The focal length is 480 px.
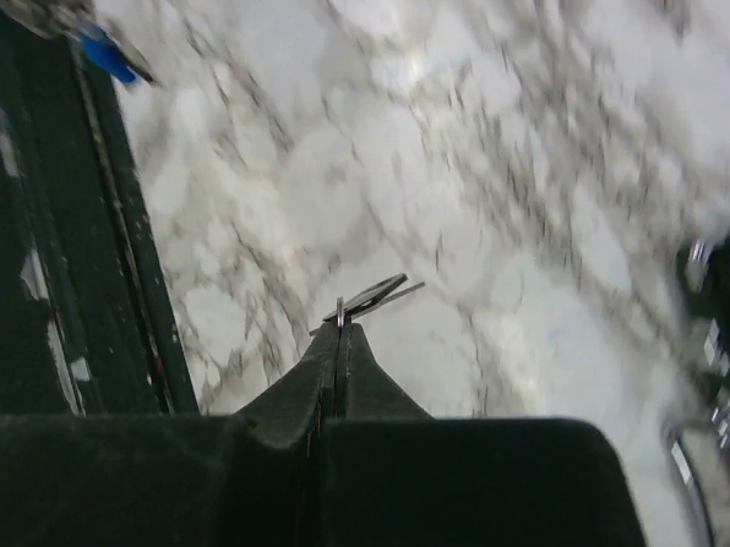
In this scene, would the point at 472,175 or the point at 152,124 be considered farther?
the point at 152,124

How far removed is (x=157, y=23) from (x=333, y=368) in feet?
1.150

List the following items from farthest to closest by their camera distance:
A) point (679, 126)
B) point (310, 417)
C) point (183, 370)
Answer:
point (183, 370), point (679, 126), point (310, 417)

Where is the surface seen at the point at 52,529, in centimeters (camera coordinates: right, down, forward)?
(-1.9, 1.6, 3.0)

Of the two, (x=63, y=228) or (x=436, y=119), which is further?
(x=63, y=228)

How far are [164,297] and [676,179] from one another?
0.352 meters

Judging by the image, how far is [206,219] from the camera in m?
0.340

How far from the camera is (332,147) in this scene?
1.079ft

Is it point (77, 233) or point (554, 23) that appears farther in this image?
point (77, 233)

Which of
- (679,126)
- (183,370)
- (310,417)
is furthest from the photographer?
(183,370)

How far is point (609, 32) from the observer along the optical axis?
306mm

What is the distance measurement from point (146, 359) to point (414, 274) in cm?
20.2

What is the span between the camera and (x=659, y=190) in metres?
0.300

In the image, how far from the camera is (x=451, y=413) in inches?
12.37

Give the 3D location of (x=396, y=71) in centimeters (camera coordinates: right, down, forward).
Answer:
(2.1, -13.7, 32.4)

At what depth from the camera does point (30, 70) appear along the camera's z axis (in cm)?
36.2

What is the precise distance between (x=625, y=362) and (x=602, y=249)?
73 millimetres

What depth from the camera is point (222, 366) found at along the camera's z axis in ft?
1.102

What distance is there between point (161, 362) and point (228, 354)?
0.053 metres

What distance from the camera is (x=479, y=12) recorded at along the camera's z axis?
1.040 ft

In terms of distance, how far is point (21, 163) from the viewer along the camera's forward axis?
36.0 centimetres

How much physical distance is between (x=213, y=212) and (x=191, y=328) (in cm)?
8.4

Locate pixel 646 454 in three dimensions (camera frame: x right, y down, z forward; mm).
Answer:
(175, 113, 298)
